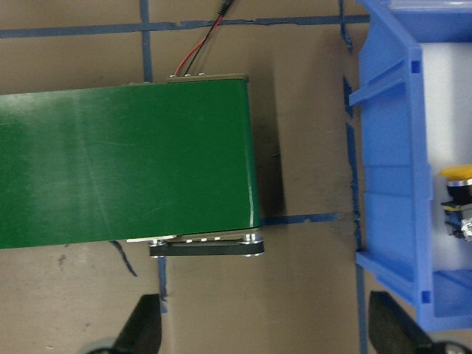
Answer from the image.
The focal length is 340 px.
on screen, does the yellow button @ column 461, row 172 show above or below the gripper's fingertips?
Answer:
above
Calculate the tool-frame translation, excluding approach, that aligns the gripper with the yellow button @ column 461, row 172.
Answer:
right: 225 mm / up: 39 mm
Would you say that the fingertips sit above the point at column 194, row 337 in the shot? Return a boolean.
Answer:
true
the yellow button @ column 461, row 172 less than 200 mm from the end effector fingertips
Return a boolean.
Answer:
false
